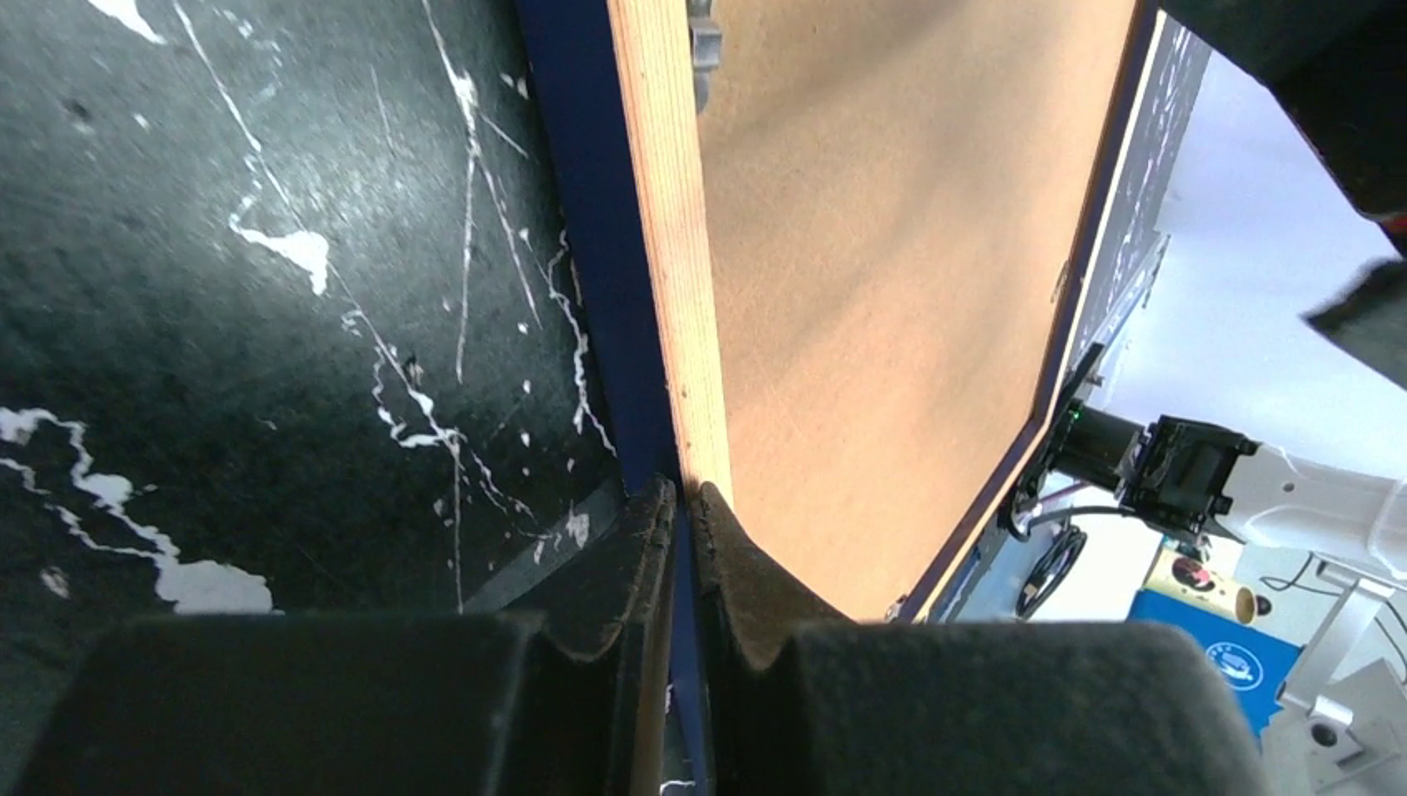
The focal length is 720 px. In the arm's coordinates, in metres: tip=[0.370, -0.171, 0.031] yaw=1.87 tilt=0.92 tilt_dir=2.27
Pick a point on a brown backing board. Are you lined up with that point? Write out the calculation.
Brown backing board: at (901, 125)
Where the gripper would land, going straight down: (630, 464)
Gap right in the picture ≈ 0.104 m
Gap up in the picture ≈ 0.056 m
Picture right, in the arm's axes = (cos(yaw), sin(yaw)) = (cos(1.87), sin(1.87)) = (-0.295, 0.956)
Picture up, in the arm's axes = (-sin(yaw), cos(yaw)) = (-0.956, -0.295)
Move = gap right × picture right + gap up × picture up = 0.104 × (-0.295, 0.956) + 0.056 × (-0.956, -0.295) = (-0.084, 0.083) m
Goal = tip + move = (0.370, -0.171) + (-0.084, 0.083) = (0.286, -0.088) m
Length of the move = √((-0.084)² + 0.083²) = 0.118 m
Lined up (within 0.02 m)? 0.118 ≥ 0.02, so no
